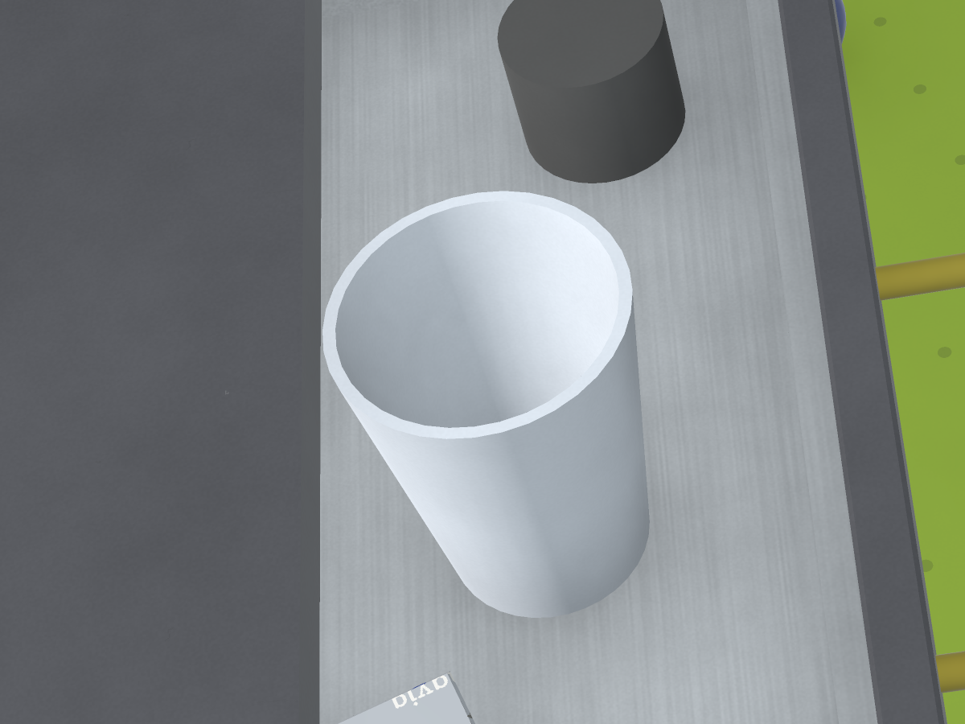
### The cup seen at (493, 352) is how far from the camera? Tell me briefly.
Somewhere near 70.2 cm.

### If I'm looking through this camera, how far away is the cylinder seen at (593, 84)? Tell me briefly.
It's about 75.5 cm away.

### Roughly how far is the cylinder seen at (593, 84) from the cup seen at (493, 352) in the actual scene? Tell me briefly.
~9.1 cm

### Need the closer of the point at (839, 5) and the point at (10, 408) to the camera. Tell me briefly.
Pretty sure it's the point at (10, 408).

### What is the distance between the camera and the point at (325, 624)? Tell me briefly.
About 71.4 cm.

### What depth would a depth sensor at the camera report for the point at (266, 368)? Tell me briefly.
Close to 59.5 cm.

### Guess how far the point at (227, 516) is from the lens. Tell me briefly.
The point at (227, 516) sits about 57.3 cm away.

